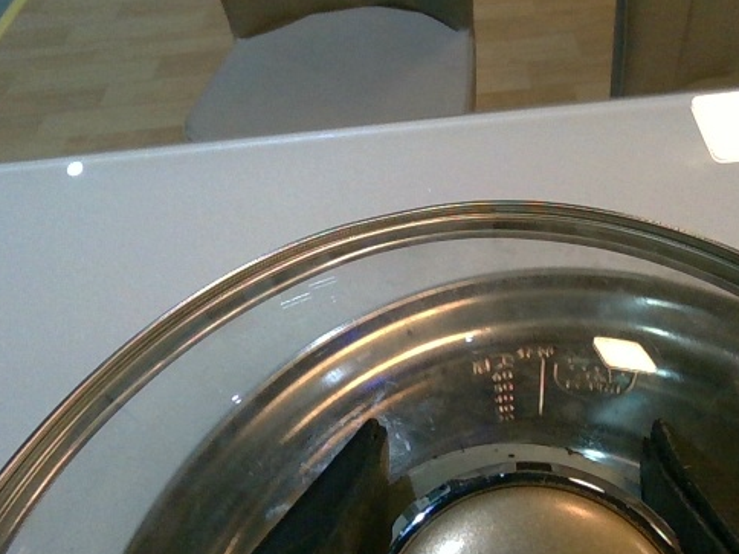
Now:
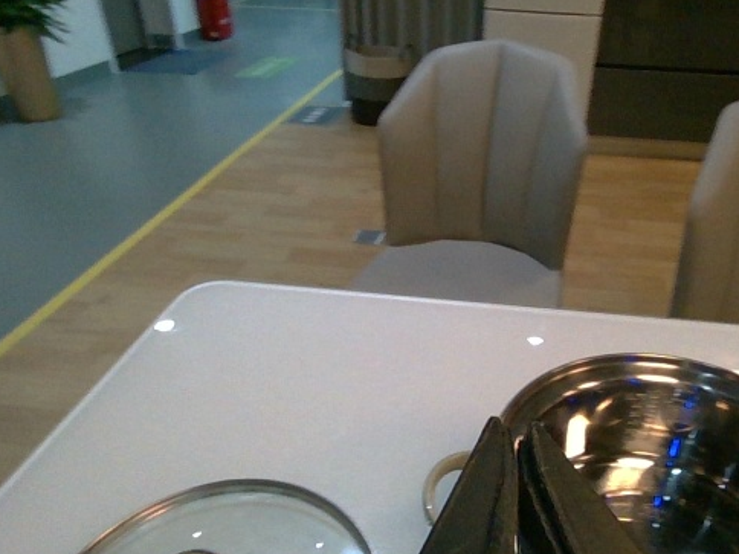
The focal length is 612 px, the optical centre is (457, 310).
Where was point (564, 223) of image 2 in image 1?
out of view
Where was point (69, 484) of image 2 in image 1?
out of view
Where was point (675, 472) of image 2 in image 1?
hidden
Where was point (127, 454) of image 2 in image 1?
out of view
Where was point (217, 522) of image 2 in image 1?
out of view
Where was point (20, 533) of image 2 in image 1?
out of view
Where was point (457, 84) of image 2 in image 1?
out of view
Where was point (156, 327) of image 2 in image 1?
out of view
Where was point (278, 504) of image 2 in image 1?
out of view
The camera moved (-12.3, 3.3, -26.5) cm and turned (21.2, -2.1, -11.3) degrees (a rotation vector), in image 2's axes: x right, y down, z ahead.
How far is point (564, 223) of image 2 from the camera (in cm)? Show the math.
In image 1: out of view, so can't triangulate
Depth by eye ≈ 135.9 cm
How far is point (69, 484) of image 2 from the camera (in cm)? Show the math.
In image 1: out of view, so can't triangulate
Depth by eye ≈ 52.0 cm
